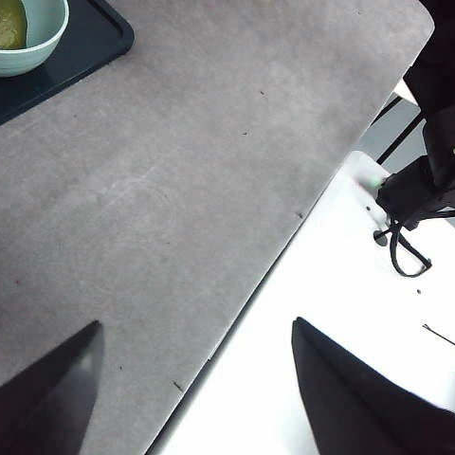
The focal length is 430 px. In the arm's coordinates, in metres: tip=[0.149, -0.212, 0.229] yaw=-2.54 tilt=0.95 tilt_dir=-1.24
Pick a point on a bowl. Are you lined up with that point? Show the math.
Bowl: at (31, 52)
Going straight down, the gripper lands at: (93, 422)
Gap right in the image ≈ -0.088 m
Gap up in the image ≈ 0.255 m
Image right, in the arm's axes = (cos(yaw), sin(yaw)) = (cos(-2.54), sin(-2.54)) = (-0.824, -0.566)
Image up, in the arm's axes = (-sin(yaw), cos(yaw)) = (0.566, -0.824)
Move = gap right × image right + gap up × image up = -0.088 × (-0.824, -0.566) + 0.255 × (0.566, -0.824) = (0.217, -0.160) m
Target = tip + move = (0.149, -0.212) + (0.217, -0.160) = (0.366, -0.372) m
Length of the move = √(0.217² + (-0.160)²) = 0.270 m
Lined up (within 0.02 m)? 0.270 ≥ 0.02, so no
